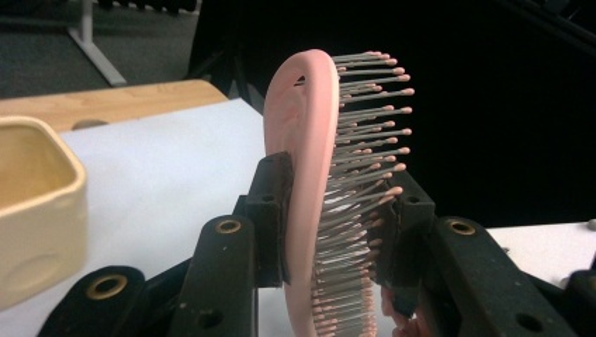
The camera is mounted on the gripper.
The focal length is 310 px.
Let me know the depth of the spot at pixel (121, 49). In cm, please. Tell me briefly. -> Approximately 161.9 centimeters.
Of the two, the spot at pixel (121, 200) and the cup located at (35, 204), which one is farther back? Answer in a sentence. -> The spot at pixel (121, 200) is the farther one.
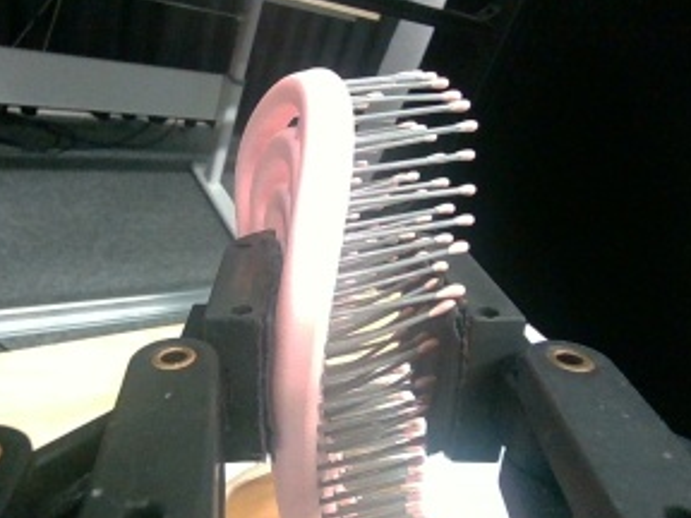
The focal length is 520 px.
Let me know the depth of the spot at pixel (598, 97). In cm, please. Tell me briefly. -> Approximately 114.1 centimeters.
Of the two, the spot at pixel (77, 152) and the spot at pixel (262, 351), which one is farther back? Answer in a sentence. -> The spot at pixel (77, 152) is the farther one.
